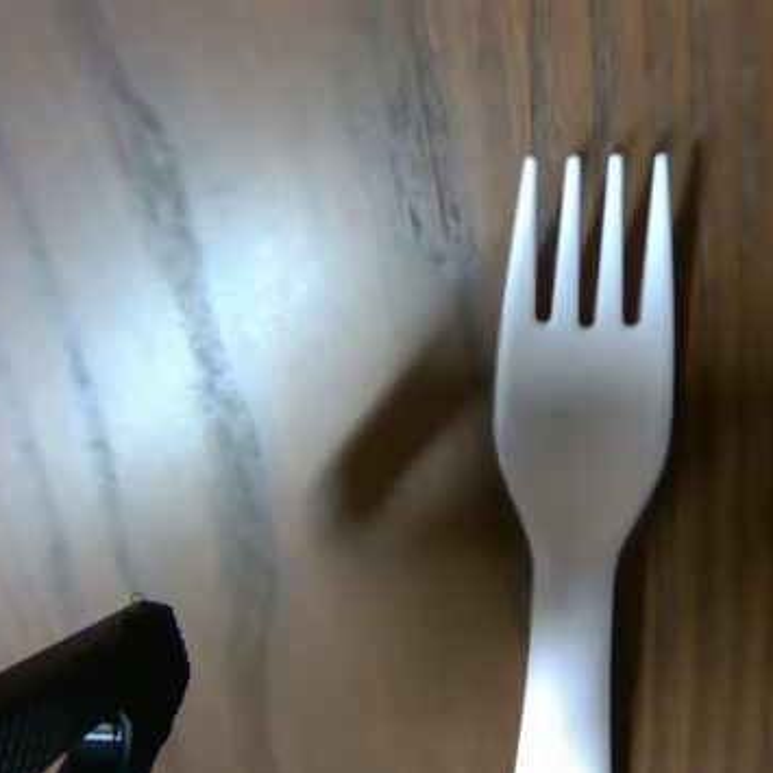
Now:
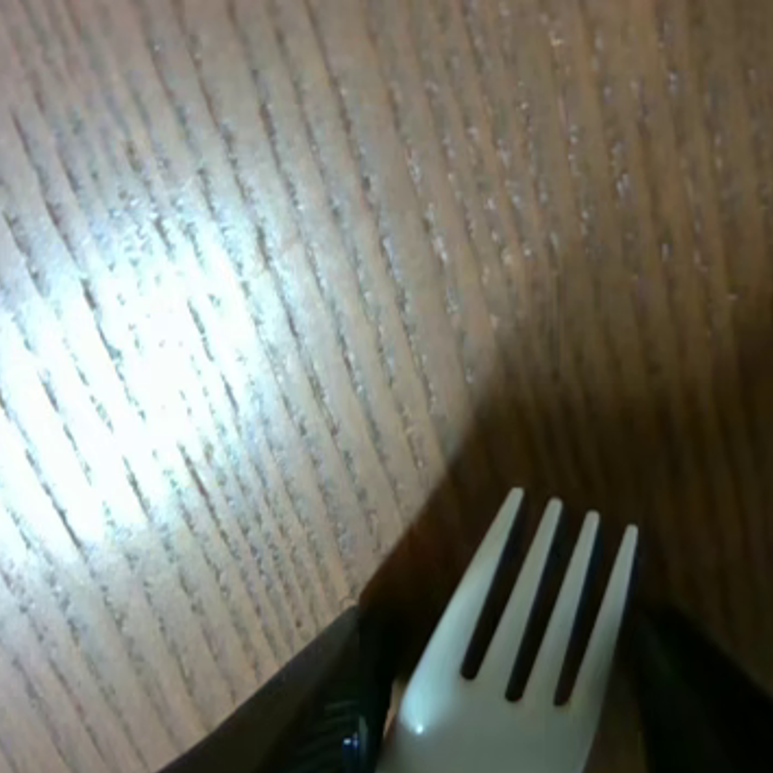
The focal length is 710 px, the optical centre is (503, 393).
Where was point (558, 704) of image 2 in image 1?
moved
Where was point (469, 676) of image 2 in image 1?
moved
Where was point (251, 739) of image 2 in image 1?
on the gripper
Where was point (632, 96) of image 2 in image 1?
out of view
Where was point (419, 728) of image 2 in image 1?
moved
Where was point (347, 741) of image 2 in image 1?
on the gripper
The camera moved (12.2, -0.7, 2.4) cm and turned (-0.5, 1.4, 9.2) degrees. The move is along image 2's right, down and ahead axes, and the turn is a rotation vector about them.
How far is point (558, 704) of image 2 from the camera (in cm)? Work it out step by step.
Same point in image 1: it moved, so can't triangulate
Depth by eye ≈ 8.7 cm
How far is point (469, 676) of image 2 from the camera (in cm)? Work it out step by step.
Same point in image 1: it moved, so can't triangulate
Depth by eye ≈ 8.7 cm
